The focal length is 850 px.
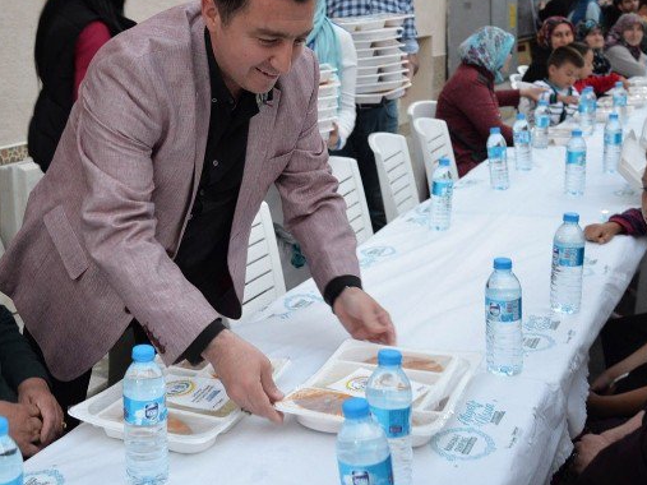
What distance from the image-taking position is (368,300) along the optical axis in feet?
7.10

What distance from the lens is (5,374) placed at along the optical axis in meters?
2.12

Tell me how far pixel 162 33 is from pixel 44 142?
4.94ft

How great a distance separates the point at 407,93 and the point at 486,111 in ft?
15.1

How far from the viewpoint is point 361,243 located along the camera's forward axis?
12.0 feet

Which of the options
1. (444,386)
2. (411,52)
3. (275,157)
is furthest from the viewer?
(411,52)

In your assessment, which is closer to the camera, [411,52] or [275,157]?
[275,157]

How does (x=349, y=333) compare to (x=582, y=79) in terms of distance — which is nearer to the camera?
(x=349, y=333)

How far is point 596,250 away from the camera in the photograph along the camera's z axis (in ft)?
10.6

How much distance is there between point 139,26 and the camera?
1976 millimetres

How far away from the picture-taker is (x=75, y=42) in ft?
10.4

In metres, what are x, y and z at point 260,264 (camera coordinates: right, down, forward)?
(-0.24, 0.08, 3.19)

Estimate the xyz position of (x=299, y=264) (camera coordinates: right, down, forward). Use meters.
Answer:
(-0.12, 0.11, 4.24)

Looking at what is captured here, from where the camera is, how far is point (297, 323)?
7.97 ft

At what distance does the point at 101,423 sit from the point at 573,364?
1.19 meters

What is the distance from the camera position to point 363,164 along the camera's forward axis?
5.24m

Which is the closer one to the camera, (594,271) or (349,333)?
(349,333)

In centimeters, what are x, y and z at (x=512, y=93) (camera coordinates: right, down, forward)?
(143, -114, 665)

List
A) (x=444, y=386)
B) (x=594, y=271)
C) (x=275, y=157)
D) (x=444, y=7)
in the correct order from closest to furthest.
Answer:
1. (x=444, y=386)
2. (x=275, y=157)
3. (x=594, y=271)
4. (x=444, y=7)

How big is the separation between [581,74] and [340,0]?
2457mm

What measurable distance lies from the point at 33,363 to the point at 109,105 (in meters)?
0.74

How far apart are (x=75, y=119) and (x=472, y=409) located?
3.73ft

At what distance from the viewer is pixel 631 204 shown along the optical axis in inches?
156
